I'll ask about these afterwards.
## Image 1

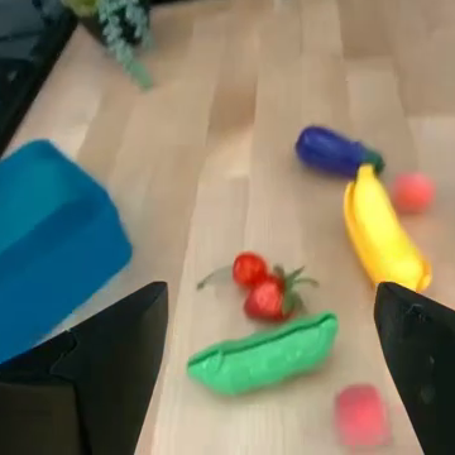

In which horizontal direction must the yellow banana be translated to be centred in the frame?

left

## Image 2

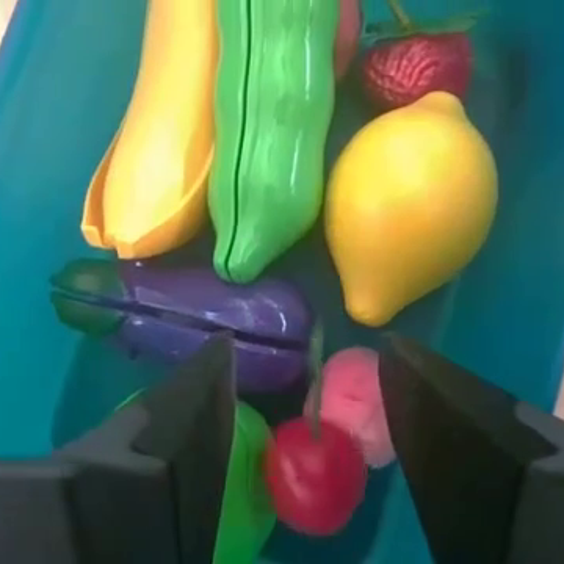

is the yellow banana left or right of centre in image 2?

left

